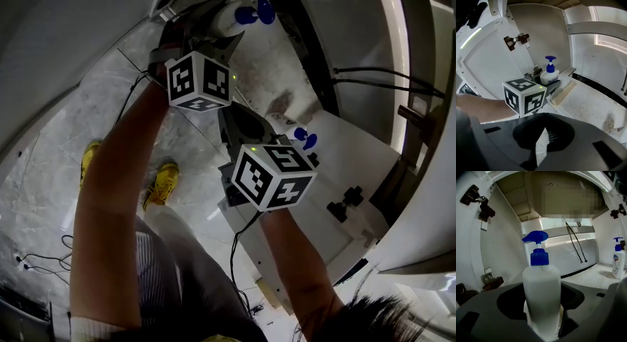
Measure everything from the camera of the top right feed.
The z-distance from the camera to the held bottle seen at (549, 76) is 0.175 meters.
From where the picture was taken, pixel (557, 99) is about 0.236 meters away.
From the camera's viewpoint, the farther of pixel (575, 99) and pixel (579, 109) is pixel (575, 99).
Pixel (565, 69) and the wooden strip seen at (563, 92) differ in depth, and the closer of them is the wooden strip seen at (563, 92).
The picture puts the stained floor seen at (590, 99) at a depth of 0.175 meters.
